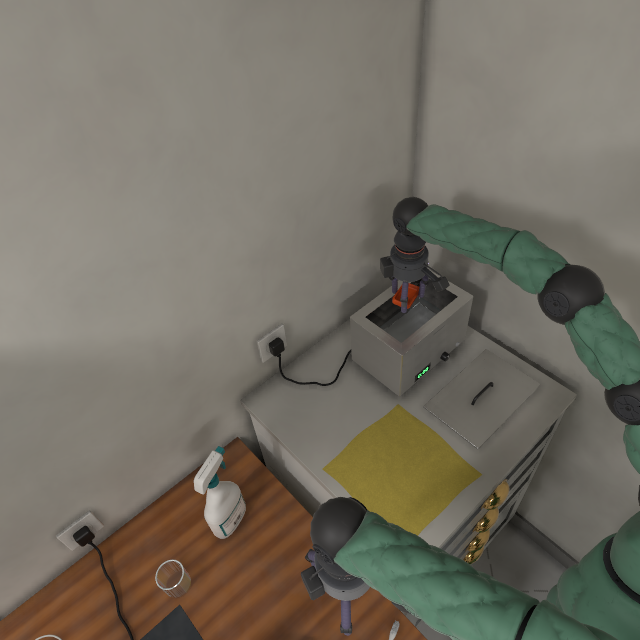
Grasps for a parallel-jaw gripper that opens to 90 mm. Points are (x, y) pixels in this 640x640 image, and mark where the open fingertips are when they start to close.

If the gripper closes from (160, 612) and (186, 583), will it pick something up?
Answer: No

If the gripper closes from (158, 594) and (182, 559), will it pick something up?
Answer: Yes

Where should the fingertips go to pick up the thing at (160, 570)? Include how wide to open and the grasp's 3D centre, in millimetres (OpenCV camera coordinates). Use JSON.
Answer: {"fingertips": [[158, 593], [188, 564]], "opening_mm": 83, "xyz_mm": [-330, 583, 1198]}

